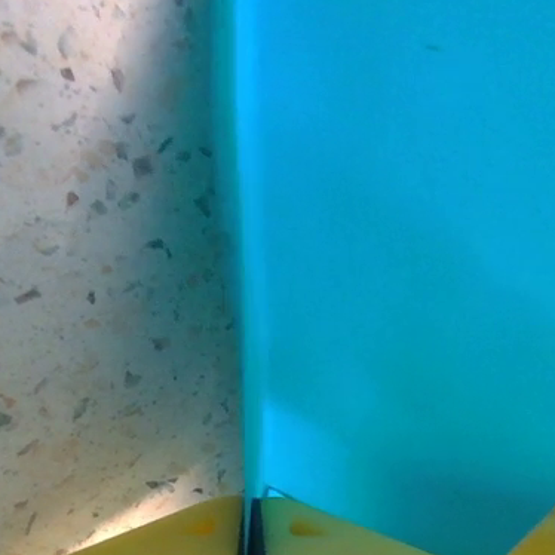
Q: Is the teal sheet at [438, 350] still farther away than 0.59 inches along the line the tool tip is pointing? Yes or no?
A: yes
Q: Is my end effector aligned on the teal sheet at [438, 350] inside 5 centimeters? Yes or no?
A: yes
